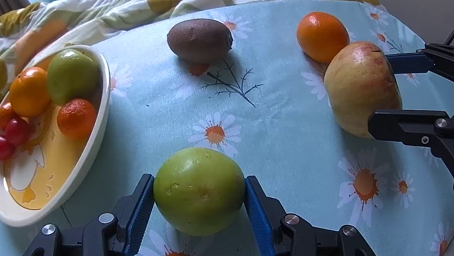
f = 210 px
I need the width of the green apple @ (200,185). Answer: 47 mm
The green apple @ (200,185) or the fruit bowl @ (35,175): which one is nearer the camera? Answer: the green apple
